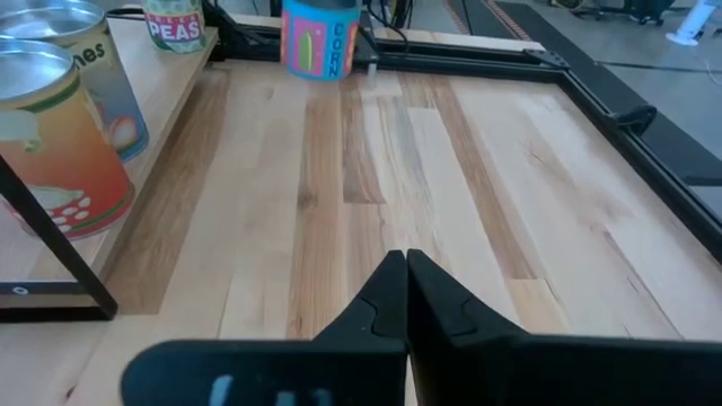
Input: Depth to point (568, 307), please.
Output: 11.5 in
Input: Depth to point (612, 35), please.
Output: 136.4 in
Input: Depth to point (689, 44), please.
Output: 138.3 in
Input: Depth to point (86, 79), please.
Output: 9.3 in
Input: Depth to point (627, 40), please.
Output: 135.1 in
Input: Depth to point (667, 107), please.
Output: 98.3 in
